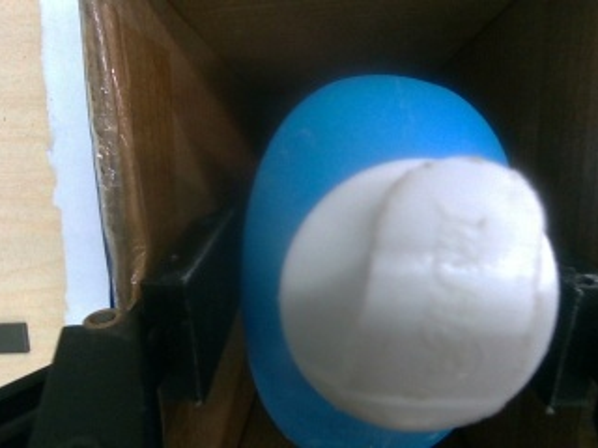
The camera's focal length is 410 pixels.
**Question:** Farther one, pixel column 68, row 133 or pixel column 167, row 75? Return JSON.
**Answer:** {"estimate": "pixel column 68, row 133"}

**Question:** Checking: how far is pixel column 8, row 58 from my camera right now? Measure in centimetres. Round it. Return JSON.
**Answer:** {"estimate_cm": 26}

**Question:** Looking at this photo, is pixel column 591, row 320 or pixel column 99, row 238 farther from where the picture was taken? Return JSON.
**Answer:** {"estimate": "pixel column 99, row 238"}

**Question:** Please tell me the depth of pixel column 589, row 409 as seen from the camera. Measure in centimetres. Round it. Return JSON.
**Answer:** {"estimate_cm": 7}

